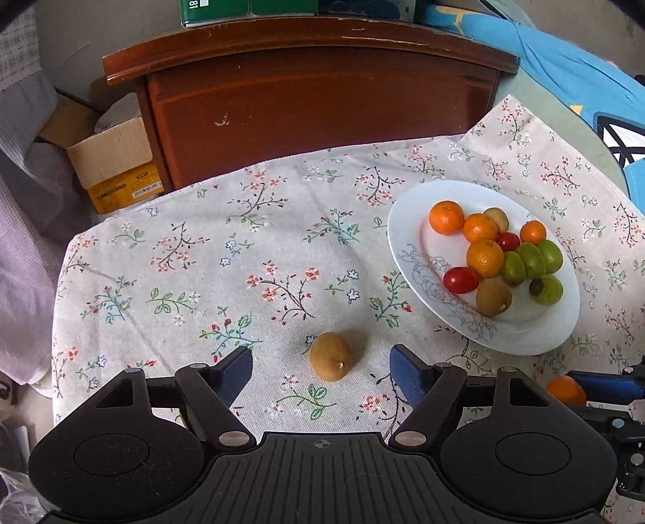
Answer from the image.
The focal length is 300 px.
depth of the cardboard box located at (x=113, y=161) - 31.5cm
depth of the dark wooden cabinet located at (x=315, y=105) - 27.1cm
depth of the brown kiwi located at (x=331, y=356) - 17.0cm
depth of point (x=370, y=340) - 19.9cm
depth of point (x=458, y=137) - 37.0cm
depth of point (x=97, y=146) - 28.9cm
